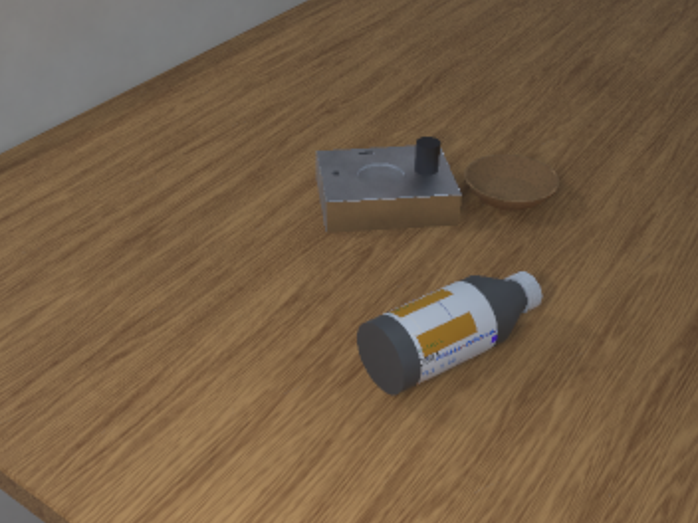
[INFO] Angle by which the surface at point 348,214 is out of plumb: 0°
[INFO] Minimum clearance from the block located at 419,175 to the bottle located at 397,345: 120 mm
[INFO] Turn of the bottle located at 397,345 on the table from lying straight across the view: 35°
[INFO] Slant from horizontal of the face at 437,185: 2°
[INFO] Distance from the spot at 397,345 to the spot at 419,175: 257 mm
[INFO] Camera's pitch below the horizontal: 37°
